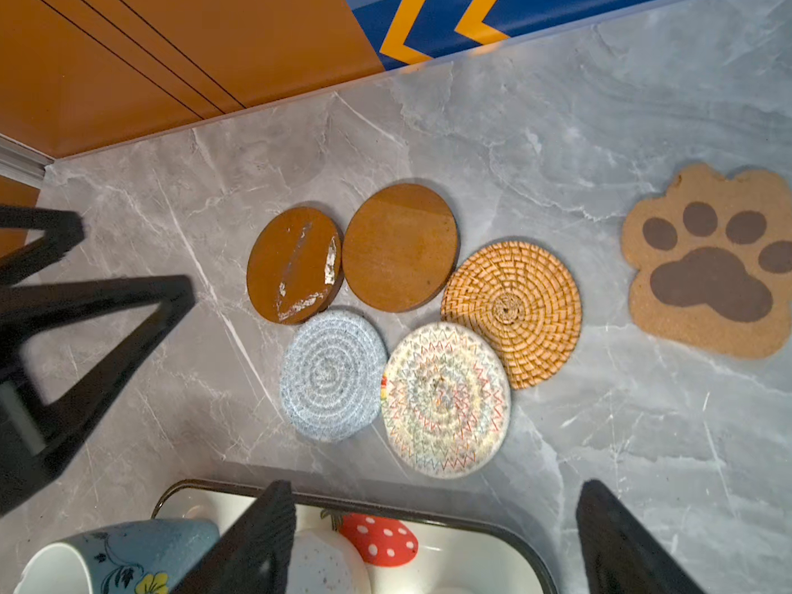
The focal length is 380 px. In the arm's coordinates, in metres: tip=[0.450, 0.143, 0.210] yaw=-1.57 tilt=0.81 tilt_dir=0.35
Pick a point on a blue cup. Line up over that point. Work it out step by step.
Blue cup: at (99, 577)
Spot straight below the gripper: (529, 435)
Offset right in the image ≈ -0.257 m
Offset up in the image ≈ -0.076 m
Image right, in the arm's axes = (cos(yaw), sin(yaw)) = (cos(-1.57), sin(-1.57)) = (0.001, -1.000)
Image up, in the arm's axes = (-sin(yaw), cos(yaw)) = (1.000, 0.001)
Move = offset right × image right + offset up × image up = -0.257 × (0.001, -1.000) + (-0.076) × (1.000, 0.001) = (-0.076, 0.257) m
Goal = tip + move = (0.450, 0.143) + (-0.076, 0.257) = (0.374, 0.400) m
Distance to move = √((-0.076)² + 0.257²) = 0.268 m
Lined up already (within 0.02 m)? 0.268 ≥ 0.02, so no
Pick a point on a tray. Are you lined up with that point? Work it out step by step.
Tray: at (471, 556)
Spot straight below the gripper: (529, 435)
Offset right in the image ≈ -0.044 m
Offset up in the image ≈ -0.073 m
Image right, in the arm's axes = (cos(yaw), sin(yaw)) = (cos(-1.57), sin(-1.57)) = (0.001, -1.000)
Image up, in the arm's axes = (-sin(yaw), cos(yaw)) = (1.000, 0.001)
Move = offset right × image right + offset up × image up = -0.044 × (0.001, -1.000) + (-0.073) × (1.000, 0.001) = (-0.073, 0.044) m
Goal = tip + move = (0.450, 0.143) + (-0.073, 0.044) = (0.377, 0.187) m
Distance to move = √((-0.073)² + 0.044²) = 0.085 m
Lined up (within 0.02 m)? 0.085 ≥ 0.02, so no
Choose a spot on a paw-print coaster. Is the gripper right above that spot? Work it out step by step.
Paw-print coaster: at (725, 256)
Spot straight below the gripper: (529, 435)
Offset right in the image ≈ 0.136 m
Offset up in the image ≈ 0.107 m
Image right, in the arm's axes = (cos(yaw), sin(yaw)) = (cos(-1.57), sin(-1.57)) = (0.001, -1.000)
Image up, in the arm's axes = (-sin(yaw), cos(yaw)) = (1.000, 0.001)
Move = offset right × image right + offset up × image up = 0.136 × (0.001, -1.000) + 0.107 × (1.000, 0.001) = (0.107, -0.136) m
Goal = tip + move = (0.450, 0.143) + (0.107, -0.136) = (0.557, 0.007) m
Distance to move = √(0.107² + (-0.136)²) = 0.173 m
Lined up (within 0.02 m)? 0.173 ≥ 0.02, so no
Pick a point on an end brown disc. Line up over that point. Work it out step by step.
End brown disc: at (294, 262)
Spot straight below the gripper: (529, 435)
Offset right in the image ≈ -0.210 m
Offset up in the image ≈ 0.142 m
Image right, in the arm's axes = (cos(yaw), sin(yaw)) = (cos(-1.57), sin(-1.57)) = (0.001, -1.000)
Image up, in the arm's axes = (-sin(yaw), cos(yaw)) = (1.000, 0.001)
Move = offset right × image right + offset up × image up = -0.210 × (0.001, -1.000) + 0.142 × (1.000, 0.001) = (0.142, 0.210) m
Goal = tip + move = (0.450, 0.143) + (0.142, 0.210) = (0.592, 0.353) m
Distance to move = √(0.142² + 0.210²) = 0.254 m
Lined up already (within 0.02 m)? 0.254 ≥ 0.02, so no
